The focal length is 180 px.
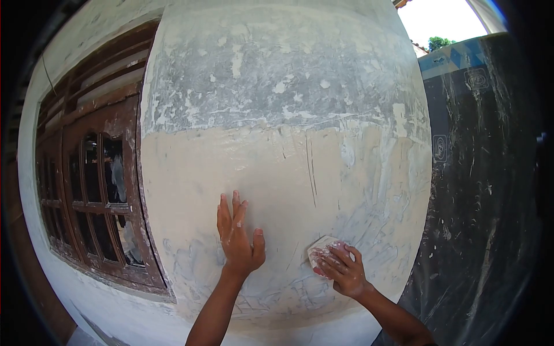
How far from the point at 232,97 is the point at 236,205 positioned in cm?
23.1

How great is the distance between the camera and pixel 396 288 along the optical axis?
1.682ft

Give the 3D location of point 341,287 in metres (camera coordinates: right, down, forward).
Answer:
(0.146, 0.247, 0.322)

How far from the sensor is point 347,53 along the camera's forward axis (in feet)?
1.219

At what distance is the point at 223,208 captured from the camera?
1.102ft

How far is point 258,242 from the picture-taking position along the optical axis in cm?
31.9

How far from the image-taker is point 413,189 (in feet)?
1.478

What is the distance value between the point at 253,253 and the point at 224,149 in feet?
0.733

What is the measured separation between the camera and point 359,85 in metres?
0.388

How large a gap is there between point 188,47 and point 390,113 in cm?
57.4

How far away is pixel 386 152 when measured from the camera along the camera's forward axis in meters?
0.420

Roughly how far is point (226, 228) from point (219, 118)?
9.09 inches

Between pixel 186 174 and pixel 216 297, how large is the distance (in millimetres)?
279

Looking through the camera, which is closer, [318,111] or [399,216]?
[318,111]

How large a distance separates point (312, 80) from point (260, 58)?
0.132 metres

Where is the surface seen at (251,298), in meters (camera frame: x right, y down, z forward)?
(-0.073, 0.348, 0.419)

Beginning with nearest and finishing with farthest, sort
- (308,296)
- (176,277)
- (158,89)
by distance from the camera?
(158,89), (176,277), (308,296)

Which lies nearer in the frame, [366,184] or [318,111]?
[318,111]

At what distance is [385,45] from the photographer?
1.244 feet

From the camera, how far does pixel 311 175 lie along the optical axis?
400 millimetres

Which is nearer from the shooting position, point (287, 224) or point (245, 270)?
point (245, 270)

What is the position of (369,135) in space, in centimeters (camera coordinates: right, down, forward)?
(24.1, -10.9, 40.8)

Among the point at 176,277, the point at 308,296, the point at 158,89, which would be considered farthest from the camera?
the point at 308,296
